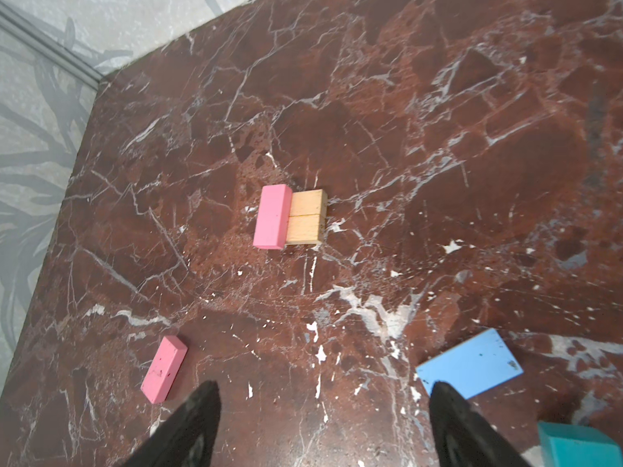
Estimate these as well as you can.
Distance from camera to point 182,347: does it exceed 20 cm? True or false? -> true
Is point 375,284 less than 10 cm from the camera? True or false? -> false
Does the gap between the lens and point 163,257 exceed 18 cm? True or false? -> true
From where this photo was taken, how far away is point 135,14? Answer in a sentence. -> The photo places point 135,14 at a depth of 54 cm.
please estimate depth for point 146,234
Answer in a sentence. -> Relative to the camera, point 146,234 sits at a depth of 41 cm.
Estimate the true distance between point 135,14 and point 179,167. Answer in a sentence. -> As the crow flies, point 135,14 to point 179,167 is 35 cm.
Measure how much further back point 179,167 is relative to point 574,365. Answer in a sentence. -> The extra depth of point 179,167 over point 574,365 is 25 cm.
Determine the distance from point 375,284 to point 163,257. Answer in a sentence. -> The distance separating point 375,284 and point 163,257 is roughly 29 cm.
